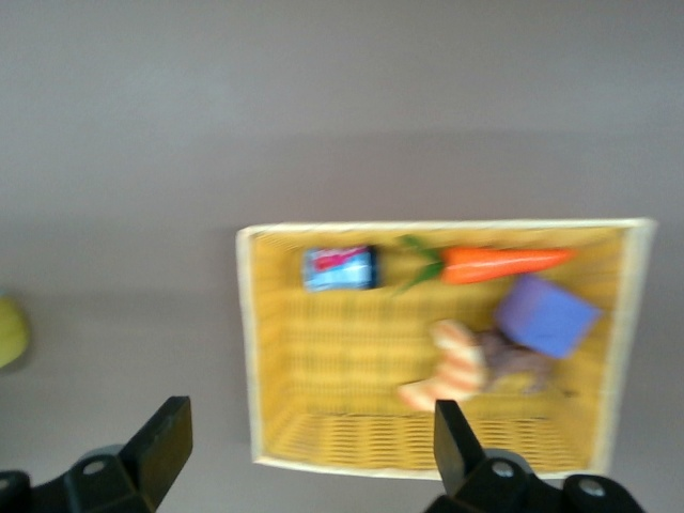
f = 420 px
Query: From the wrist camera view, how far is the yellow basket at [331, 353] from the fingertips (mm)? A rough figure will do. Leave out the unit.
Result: 339
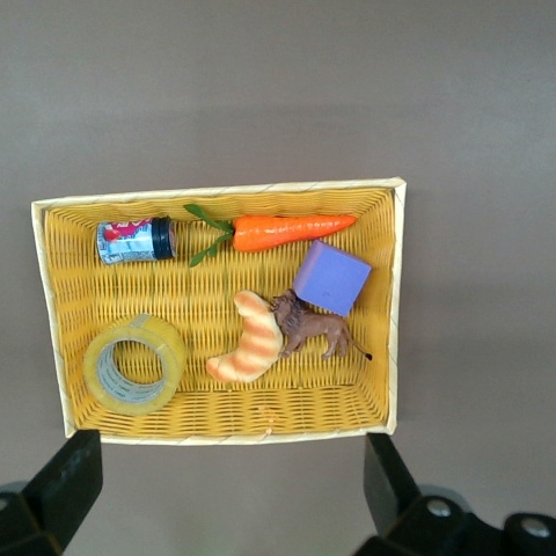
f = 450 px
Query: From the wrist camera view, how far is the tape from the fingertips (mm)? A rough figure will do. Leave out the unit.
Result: 409
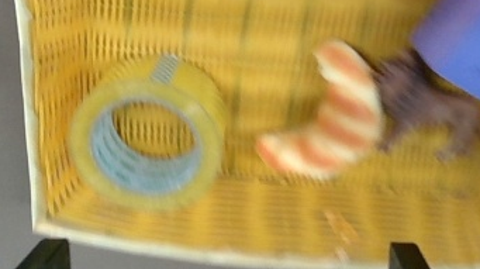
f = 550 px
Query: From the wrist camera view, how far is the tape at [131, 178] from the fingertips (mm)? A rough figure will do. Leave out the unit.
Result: 277
